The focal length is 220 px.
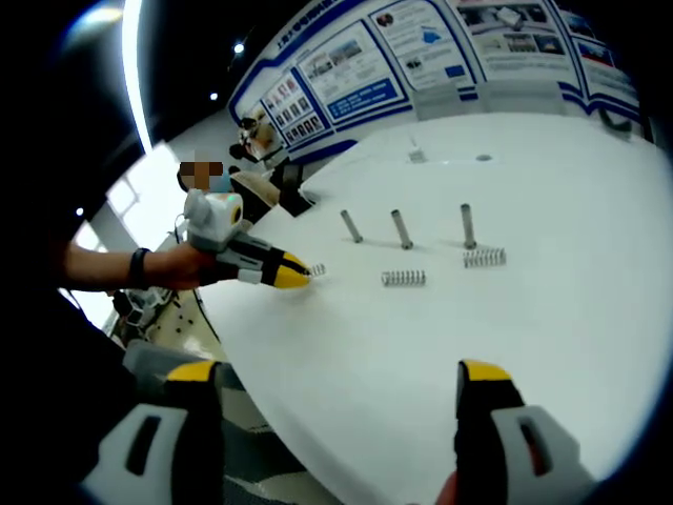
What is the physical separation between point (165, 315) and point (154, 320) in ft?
1.528

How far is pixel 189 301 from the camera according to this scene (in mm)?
2615

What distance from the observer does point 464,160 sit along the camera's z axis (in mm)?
404

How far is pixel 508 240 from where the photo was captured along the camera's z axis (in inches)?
8.40

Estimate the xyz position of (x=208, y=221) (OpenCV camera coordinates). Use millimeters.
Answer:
(-159, -47, 230)

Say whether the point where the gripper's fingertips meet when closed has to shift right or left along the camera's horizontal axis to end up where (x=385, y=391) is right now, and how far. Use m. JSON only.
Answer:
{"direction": "right", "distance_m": 0.036}

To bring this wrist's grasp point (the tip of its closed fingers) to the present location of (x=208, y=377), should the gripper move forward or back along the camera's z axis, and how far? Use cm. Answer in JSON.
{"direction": "back", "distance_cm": 4.4}

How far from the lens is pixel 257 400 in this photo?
21.5 centimetres

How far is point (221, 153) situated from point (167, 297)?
3.070 meters

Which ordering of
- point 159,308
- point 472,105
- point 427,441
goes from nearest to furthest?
point 427,441
point 472,105
point 159,308

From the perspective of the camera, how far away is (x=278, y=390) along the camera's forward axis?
215 millimetres

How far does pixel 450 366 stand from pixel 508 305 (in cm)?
8.2

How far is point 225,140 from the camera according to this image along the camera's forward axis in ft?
11.662

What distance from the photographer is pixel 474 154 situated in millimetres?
406

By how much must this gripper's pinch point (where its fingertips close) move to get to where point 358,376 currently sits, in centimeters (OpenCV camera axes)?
(1.3, 5.0, 6.7)

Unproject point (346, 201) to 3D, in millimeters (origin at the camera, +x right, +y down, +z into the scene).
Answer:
(15, -140, 511)

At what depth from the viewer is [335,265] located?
1.122 feet

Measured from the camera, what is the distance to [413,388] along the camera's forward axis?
15.8cm

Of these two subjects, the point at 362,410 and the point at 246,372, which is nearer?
the point at 362,410

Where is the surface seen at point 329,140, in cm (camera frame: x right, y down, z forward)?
(-14.9, -169.9, 280.1)

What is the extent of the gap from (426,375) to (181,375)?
18.0cm

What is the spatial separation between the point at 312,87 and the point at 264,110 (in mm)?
1231

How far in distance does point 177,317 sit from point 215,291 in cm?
293.5

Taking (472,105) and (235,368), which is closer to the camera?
(235,368)

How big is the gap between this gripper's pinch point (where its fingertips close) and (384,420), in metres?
0.083

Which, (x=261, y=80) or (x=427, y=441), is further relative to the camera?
(x=261, y=80)

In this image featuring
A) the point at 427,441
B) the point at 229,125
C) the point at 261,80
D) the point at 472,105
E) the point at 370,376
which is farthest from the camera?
the point at 229,125
